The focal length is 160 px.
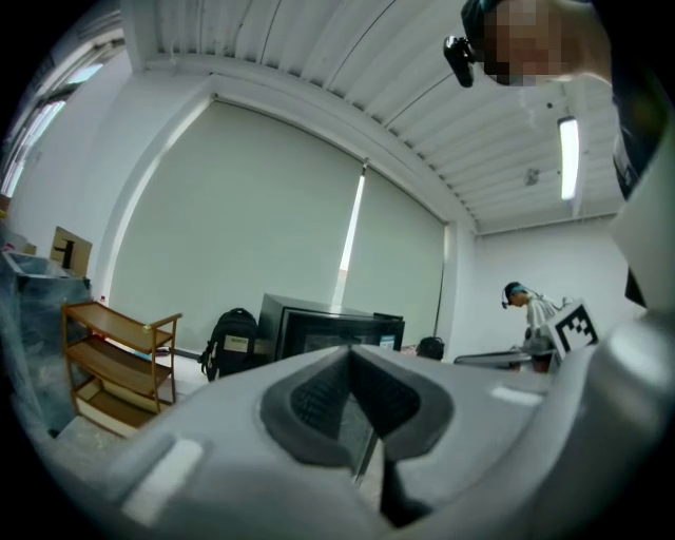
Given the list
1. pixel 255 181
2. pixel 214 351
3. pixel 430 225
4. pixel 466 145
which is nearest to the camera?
pixel 214 351

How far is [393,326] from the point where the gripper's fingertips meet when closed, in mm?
376

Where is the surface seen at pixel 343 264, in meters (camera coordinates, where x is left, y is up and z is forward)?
(-0.005, 0.038, 1.304)

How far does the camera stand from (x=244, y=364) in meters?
0.71

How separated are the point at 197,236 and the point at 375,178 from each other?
1.64 metres

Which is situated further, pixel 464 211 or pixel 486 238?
pixel 486 238

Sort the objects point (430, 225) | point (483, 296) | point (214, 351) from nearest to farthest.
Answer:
1. point (214, 351)
2. point (430, 225)
3. point (483, 296)

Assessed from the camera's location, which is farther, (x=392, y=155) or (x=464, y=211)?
(x=464, y=211)

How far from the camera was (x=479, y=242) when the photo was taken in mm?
2412

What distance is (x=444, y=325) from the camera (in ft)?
6.15

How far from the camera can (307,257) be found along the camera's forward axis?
3.799ft

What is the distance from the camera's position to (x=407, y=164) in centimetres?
149.3

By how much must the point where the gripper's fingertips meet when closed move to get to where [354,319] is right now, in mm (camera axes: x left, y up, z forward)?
(-20, -64, 250)

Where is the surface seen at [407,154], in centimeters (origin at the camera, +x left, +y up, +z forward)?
(-70.0, 123.6, 143.2)

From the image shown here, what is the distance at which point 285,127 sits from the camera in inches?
42.33

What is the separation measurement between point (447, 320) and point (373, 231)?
1.59 metres

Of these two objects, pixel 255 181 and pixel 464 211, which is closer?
pixel 255 181

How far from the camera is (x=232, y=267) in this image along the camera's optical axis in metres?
0.90

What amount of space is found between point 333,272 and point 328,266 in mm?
67

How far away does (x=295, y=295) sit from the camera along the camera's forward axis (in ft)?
3.62

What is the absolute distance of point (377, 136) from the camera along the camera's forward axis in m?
1.28

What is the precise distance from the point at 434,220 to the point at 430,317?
1.34m

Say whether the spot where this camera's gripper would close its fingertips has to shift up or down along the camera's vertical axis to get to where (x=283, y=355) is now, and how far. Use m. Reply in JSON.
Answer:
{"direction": "down", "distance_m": 0.111}

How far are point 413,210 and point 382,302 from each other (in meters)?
1.20

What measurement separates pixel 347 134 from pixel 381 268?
131.9cm

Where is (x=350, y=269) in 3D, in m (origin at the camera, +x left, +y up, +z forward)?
(-0.066, -0.006, 1.310)

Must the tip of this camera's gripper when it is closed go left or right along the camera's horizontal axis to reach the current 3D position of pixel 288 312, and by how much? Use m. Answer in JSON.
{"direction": "left", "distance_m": 0.109}
